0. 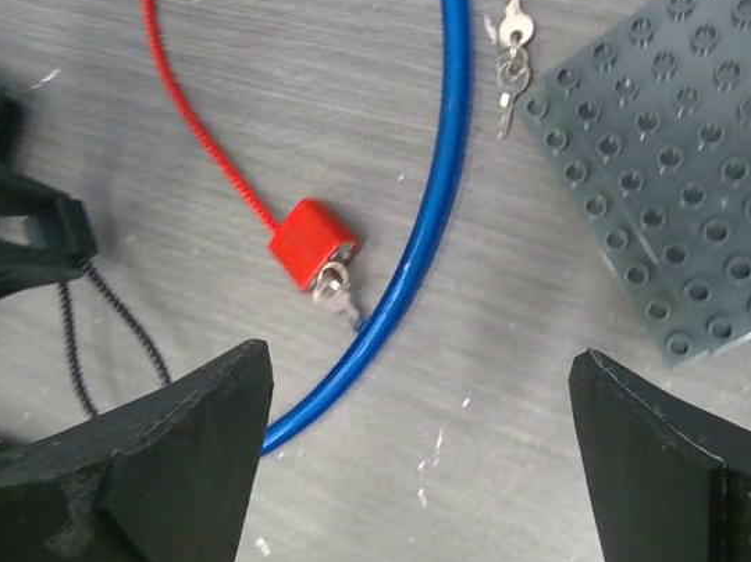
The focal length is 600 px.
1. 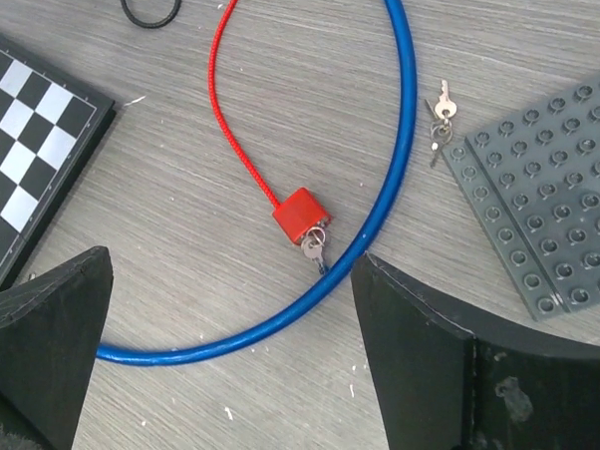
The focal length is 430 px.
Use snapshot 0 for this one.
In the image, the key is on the right.
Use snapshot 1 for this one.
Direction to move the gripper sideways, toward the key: right.
